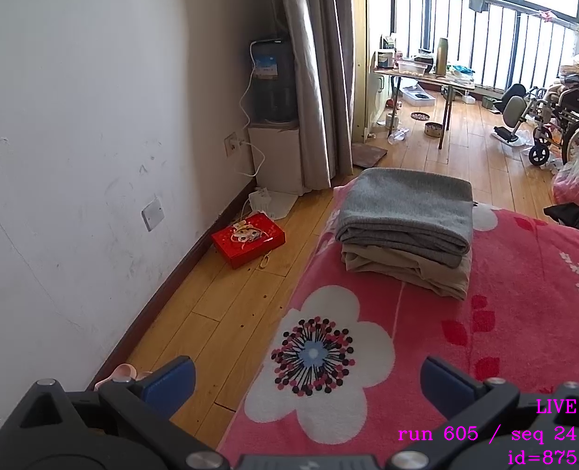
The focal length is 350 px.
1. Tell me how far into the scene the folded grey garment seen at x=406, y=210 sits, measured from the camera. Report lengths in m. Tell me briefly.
The camera is 0.596 m from the folded grey garment seen at x=406, y=210.
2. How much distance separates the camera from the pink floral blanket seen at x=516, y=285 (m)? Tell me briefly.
About 0.544 m from the camera.
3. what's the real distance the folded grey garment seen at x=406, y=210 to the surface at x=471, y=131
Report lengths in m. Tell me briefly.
It's about 2.069 m.
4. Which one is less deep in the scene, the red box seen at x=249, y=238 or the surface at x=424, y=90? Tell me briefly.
Should be the red box seen at x=249, y=238.
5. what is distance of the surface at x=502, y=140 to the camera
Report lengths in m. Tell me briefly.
2.022 m or so.
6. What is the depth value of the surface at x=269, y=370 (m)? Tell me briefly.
The depth is 0.485 m.
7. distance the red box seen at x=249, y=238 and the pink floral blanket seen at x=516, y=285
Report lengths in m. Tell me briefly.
They're about 0.994 m apart.
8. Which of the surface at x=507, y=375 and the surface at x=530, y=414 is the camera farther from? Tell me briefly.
The surface at x=507, y=375 sits farther back.
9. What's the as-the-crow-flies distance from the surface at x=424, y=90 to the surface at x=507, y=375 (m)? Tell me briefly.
Best guess: 2.757 m.
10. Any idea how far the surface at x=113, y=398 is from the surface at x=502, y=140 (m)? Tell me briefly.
Approximately 2.565 m.
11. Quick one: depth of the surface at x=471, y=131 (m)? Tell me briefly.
About 2.194 m from the camera.
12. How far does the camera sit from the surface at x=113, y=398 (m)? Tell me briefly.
Approximately 0.074 m.
